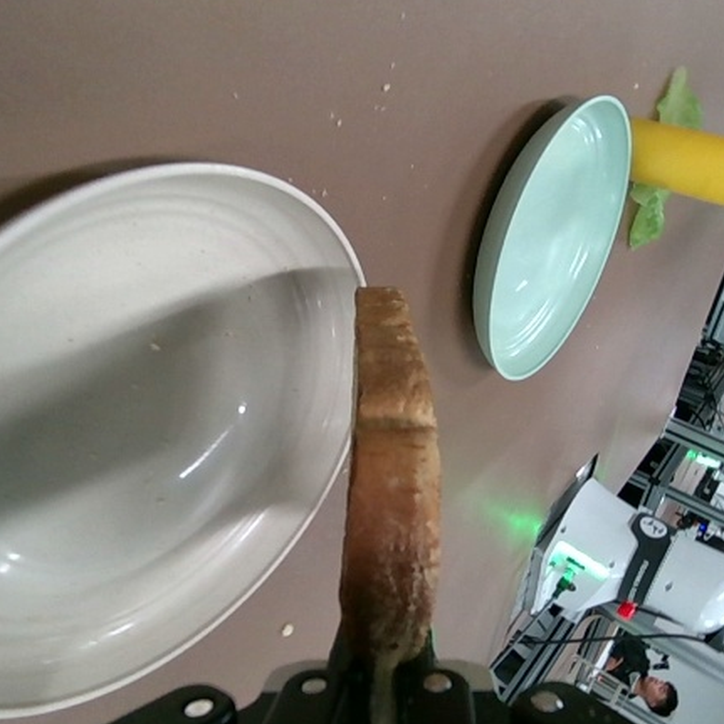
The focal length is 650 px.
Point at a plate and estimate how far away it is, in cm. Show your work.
Location: (555, 215)
Edges: (495, 368), (604, 97)
Apparent span = √((604 − 495)² + (368 − 97)²) = 292 px
Actual span ≈ 19.3 cm
Depth = focal length × actual span / apparent span = 650 × 19.3 / 292 = 43.0 cm
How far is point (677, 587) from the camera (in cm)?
85.3
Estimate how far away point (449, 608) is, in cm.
67.3
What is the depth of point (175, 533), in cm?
27.4
